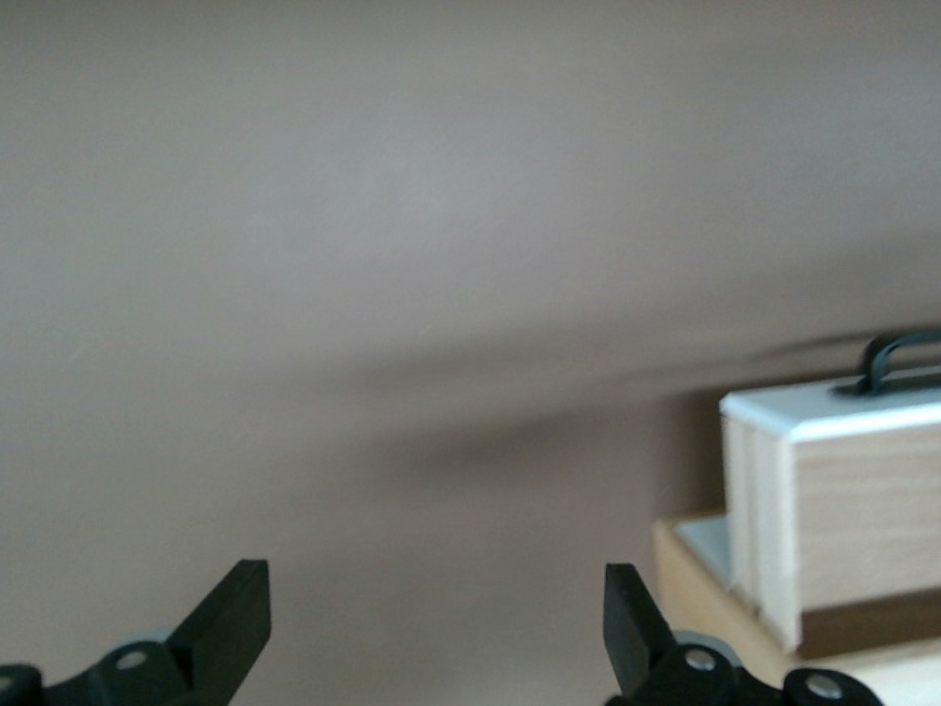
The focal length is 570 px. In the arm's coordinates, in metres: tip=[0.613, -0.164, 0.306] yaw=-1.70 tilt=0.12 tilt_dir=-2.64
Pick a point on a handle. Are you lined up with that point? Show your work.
Handle: at (874, 366)
Where the gripper would land: (434, 364)
Offset right in the image ≈ 0.291 m
Offset up in the image ≈ 0.013 m
Image right, in the arm's axes = (cos(yaw), sin(yaw)) = (cos(-1.70), sin(-1.70)) = (-0.129, -0.992)
Image up, in the arm's axes = (-sin(yaw), cos(yaw)) = (0.992, -0.129)
Move = offset right · image right + offset up · image up = 0.291 · (-0.129, -0.992) + 0.013 · (0.992, -0.129) = (-0.025, -0.290) m
Goal = tip + move = (0.613, -0.164) + (-0.025, -0.290) = (0.588, -0.454) m
Distance to move = √((-0.025)² + (-0.290)²) = 0.291 m
Lined up (within 0.02 m)? 0.291 ≥ 0.02, so no
